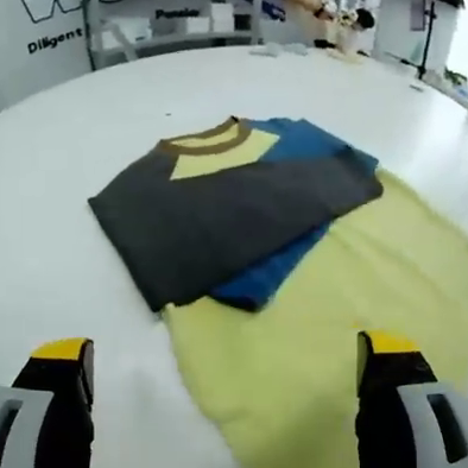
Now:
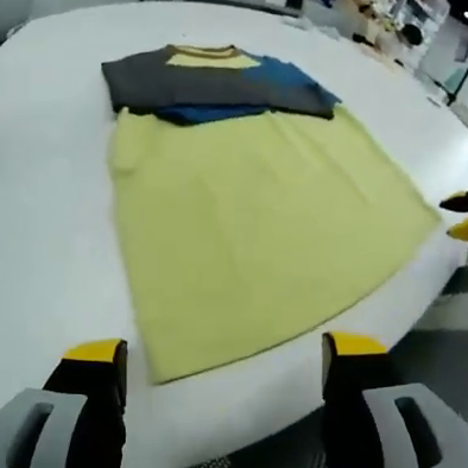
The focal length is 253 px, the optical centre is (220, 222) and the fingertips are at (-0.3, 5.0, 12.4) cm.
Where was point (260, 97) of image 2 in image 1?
[317, 207]
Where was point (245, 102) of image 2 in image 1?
[309, 226]
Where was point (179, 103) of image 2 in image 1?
[237, 269]
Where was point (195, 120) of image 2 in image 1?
[266, 293]
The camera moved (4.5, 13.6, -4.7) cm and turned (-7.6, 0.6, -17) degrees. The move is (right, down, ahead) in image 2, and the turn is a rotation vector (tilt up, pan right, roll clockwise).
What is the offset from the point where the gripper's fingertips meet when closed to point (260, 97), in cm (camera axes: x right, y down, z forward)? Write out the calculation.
Match in image 1: (317, 207)
Lens distortion: too large to triangulate
Depth by eye ≈ 28.3 cm
Right of the camera ≈ 5.0 cm
Down from the camera ≈ -15.5 cm
From the fingertips = (right, down, depth) − fingertips = (5.0, -15.5, 28.3) − (-0.3, 5.0, 12.4) = (5.3, -20.5, 15.9) cm
Would the fingertips close on that exact spot? no
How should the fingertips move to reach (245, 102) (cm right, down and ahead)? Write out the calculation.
Match in image 1: (309, 226)
Lens distortion: too large to triangulate
Depth by eye ≈ 26.6 cm
Right of the camera ≈ 2.9 cm
Down from the camera ≈ -13.8 cm
From the fingertips = (right, down, depth) − fingertips = (2.9, -13.8, 26.6) − (-0.3, 5.0, 12.4) = (3.2, -18.8, 14.2) cm
Would the fingertips close on that exact spot? no
